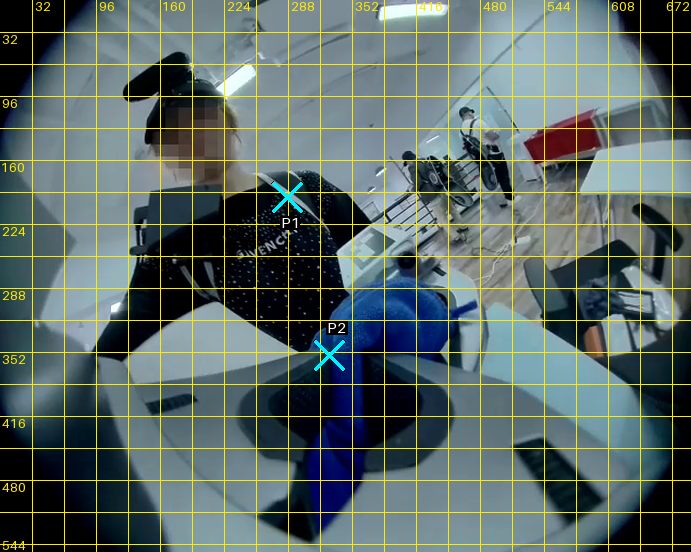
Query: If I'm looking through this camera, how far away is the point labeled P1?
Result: 30.7 cm
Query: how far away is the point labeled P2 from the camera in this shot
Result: 9.5 cm
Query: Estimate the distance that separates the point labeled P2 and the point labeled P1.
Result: 31.6 cm
